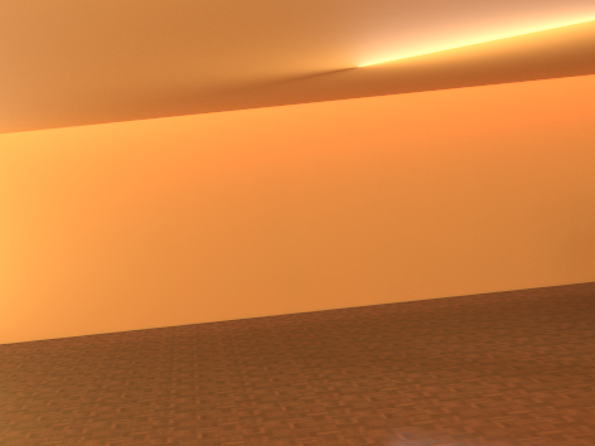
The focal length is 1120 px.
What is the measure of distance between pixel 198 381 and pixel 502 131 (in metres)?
4.24

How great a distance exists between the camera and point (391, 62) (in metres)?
6.47

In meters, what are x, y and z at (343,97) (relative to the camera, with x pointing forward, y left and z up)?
(8.83, -0.35, 0.97)

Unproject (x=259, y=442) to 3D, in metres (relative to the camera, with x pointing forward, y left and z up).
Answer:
(4.75, 0.16, -0.94)

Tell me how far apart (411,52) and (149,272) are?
13.2 ft

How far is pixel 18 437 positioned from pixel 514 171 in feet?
18.3

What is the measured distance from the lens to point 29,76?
17.2ft

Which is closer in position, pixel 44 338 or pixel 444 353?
pixel 444 353

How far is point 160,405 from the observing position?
5.83 metres

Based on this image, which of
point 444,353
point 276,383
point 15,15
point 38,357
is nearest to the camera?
point 15,15

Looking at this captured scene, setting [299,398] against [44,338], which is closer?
[299,398]

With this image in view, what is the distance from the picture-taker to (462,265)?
9619mm

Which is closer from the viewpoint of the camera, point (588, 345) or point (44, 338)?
point (588, 345)

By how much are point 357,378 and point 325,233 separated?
3.49 m

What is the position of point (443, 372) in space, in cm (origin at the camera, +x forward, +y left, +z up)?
(605, -78, -81)

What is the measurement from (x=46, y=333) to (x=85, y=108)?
2659 millimetres

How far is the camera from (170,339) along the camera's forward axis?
8507 millimetres

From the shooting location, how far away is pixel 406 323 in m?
8.19

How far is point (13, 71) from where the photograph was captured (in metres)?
5.01

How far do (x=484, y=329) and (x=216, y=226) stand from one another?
2.79m

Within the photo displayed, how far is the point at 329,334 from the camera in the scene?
7965 mm

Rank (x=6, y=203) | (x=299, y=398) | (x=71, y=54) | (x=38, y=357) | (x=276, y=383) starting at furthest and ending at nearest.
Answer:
(x=6, y=203), (x=38, y=357), (x=276, y=383), (x=299, y=398), (x=71, y=54)

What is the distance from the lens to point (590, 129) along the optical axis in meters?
9.69
